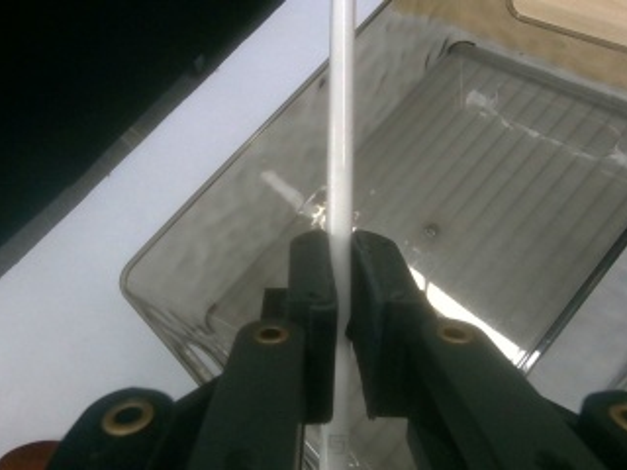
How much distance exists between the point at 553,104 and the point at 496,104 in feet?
0.101

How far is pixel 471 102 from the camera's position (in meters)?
0.270

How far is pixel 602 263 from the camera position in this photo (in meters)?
0.210

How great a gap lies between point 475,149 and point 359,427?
0.169 meters

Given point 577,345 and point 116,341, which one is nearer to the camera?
point 577,345

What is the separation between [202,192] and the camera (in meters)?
0.205

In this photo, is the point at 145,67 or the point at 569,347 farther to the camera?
the point at 145,67

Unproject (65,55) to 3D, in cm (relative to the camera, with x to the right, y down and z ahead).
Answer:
(-56.5, -40.9, 94.9)

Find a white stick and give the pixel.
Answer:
(339, 147)

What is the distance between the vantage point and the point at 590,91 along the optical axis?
251 millimetres

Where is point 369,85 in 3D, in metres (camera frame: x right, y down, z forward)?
(0.033, -0.089, 0.255)

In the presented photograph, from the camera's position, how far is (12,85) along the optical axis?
907 millimetres

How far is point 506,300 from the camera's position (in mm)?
215

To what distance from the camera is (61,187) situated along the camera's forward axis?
1160mm

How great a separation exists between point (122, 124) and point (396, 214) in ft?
3.737

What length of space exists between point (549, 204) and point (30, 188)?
4.047 feet

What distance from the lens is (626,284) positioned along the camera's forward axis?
20.5 centimetres

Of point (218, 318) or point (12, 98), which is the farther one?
point (12, 98)
